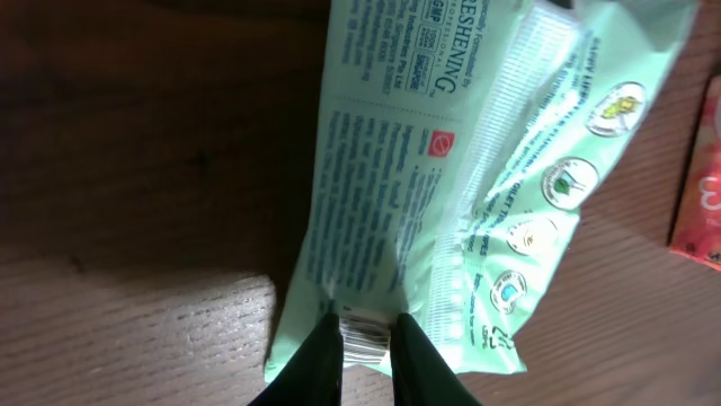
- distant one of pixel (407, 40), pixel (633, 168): pixel (633, 168)
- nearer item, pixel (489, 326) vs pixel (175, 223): pixel (175, 223)
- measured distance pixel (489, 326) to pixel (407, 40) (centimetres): 8.8
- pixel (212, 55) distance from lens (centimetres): 7.9
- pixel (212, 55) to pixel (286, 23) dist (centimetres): 1.8
